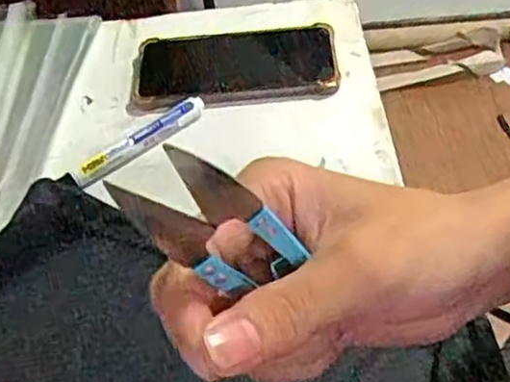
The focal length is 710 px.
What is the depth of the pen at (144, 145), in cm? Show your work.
Opposite edges: (75, 181), (203, 102)
Physical size across the line of sight ~ 11.5 cm
Size in pixels = sqrt((203 - 75)**2 + (181 - 102)**2) = 150 px
Distance from the camera = focal length * physical size / size in pixels = 710 * 11.5 / 150 = 54.4 cm
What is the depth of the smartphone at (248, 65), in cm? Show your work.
Opposite edges: (135, 75), (335, 58)
Physical size across the line of sight ~ 16.8 cm
Size in pixels = sqrt((335 - 135)**2 + (75 - 58)**2) = 201 px
Distance from the camera = focal length * physical size / size in pixels = 710 * 16.8 / 201 = 59.3 cm
